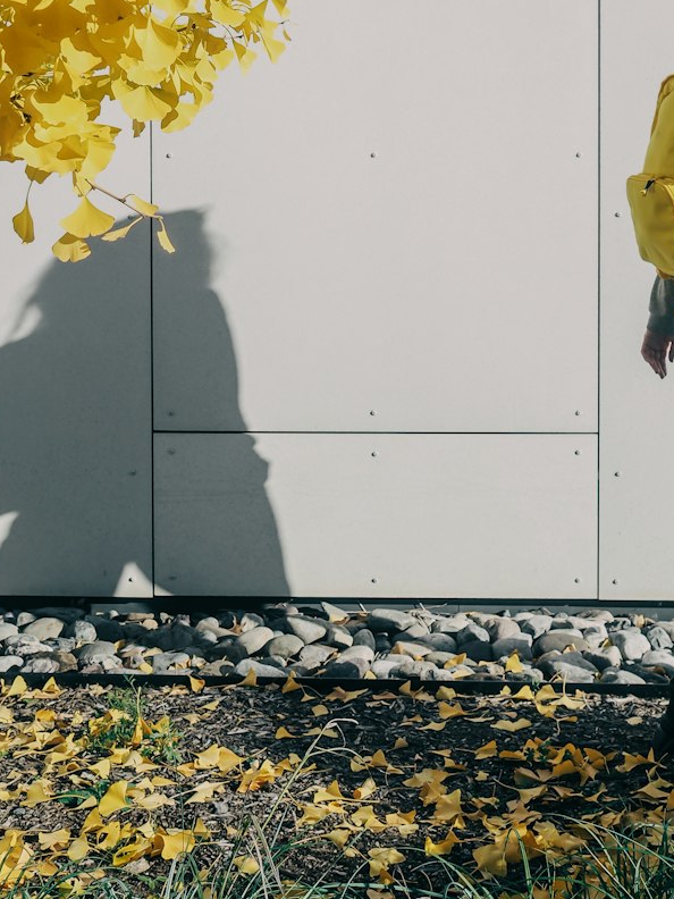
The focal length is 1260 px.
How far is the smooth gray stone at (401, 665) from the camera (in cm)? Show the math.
Edge pixels: (370, 667), (425, 667)
Physical span ≈ 16.6 cm
Span in the image = 425 - 370 = 55 px
Depth = focal length * physical span / span in the image = 1260 * 16.6 / 55 = 380.3 cm
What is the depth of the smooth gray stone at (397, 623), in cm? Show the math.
Edge pixels: (366, 622), (427, 626)
Physical span ≈ 20.4 cm
Span in the image = sqrt((427 - 366)^2 + (626 - 622)^2) = 61 px
Depth = focal length * physical span / span in the image = 1260 * 20.4 / 61 = 421.4 cm
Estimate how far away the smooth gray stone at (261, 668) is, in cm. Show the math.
Edge pixels: (235, 666), (287, 676)
Physical span ≈ 16.2 cm
Span in the image = sqrt((287 - 235)^2 + (676 - 666)^2) = 53 px
Depth = focal length * physical span / span in the image = 1260 * 16.2 / 53 = 385.1 cm
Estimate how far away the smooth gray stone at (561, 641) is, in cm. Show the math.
Edge pixels: (532, 647), (584, 638)
Physical span ≈ 16.8 cm
Span in the image = sqrt((584 - 532)^2 + (647 - 638)^2) = 53 px
Depth = focal length * physical span / span in the image = 1260 * 16.8 / 53 = 399.4 cm
